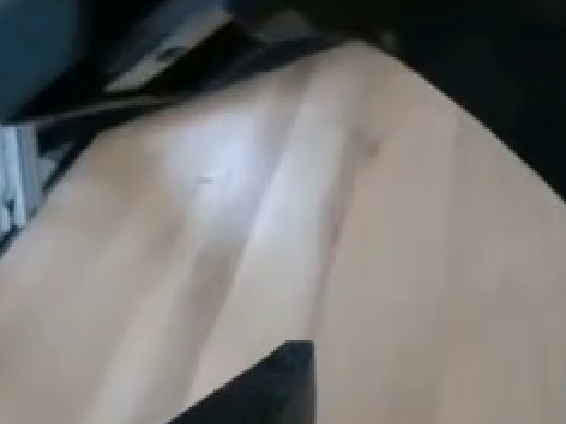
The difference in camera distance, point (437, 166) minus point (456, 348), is 9.0 cm.
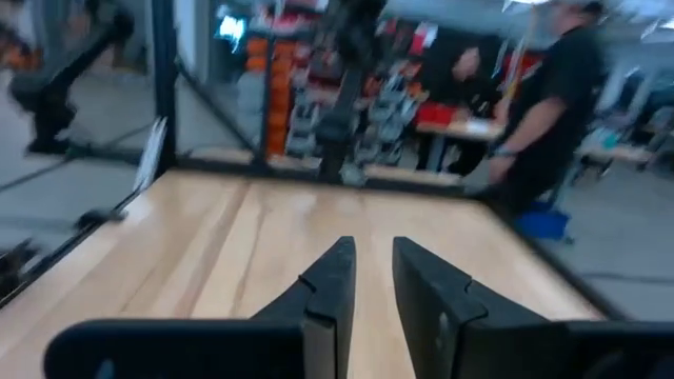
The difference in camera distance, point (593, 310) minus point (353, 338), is 10.9 cm.
